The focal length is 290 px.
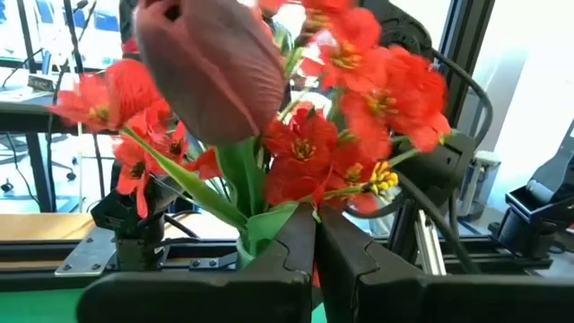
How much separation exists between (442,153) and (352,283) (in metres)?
0.225

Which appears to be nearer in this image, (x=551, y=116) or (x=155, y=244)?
(x=155, y=244)

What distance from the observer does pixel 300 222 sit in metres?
0.084

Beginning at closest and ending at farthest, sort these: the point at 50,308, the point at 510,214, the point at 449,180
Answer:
the point at 449,180 < the point at 50,308 < the point at 510,214

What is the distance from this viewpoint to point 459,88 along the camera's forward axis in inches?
13.11

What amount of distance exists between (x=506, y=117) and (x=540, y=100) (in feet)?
0.899

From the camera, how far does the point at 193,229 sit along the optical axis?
0.453 m

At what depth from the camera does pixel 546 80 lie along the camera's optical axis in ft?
7.532

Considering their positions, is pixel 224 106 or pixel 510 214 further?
pixel 510 214

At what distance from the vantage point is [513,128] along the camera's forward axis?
2.532 metres

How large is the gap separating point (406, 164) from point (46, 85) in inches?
33.37

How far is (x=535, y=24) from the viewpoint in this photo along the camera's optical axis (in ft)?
7.568

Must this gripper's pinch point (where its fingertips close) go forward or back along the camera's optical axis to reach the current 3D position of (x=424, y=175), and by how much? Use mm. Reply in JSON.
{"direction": "forward", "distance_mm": 149}

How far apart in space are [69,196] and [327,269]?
2.400 m

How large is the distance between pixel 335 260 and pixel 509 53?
319.4cm

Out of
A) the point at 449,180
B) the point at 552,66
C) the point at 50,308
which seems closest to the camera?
the point at 449,180

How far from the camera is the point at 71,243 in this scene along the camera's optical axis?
0.386m

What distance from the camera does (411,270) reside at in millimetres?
60

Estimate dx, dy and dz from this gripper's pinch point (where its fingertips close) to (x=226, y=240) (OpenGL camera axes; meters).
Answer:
(-0.103, -0.091, -0.314)

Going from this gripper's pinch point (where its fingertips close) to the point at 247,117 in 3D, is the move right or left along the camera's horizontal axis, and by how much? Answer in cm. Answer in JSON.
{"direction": "left", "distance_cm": 2.4}

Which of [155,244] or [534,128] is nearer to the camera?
[155,244]

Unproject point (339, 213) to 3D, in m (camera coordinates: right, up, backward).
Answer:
(0.016, -0.016, -0.091)

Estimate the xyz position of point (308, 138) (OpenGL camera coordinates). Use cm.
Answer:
(0.7, 1.0, -11.7)

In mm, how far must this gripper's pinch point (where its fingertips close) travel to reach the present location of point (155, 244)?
308

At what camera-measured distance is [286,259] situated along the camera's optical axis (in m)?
0.063

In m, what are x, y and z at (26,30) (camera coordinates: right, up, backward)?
(-2.080, 1.060, -2.278)
